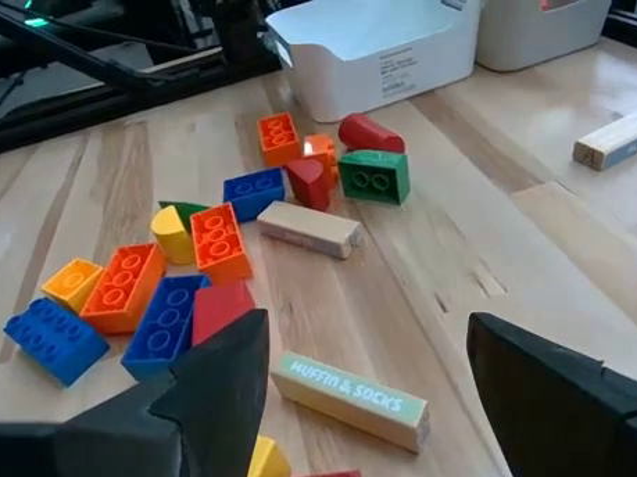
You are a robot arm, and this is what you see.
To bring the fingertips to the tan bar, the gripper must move 0 cm to the left, 7 cm down and 7 cm forward.
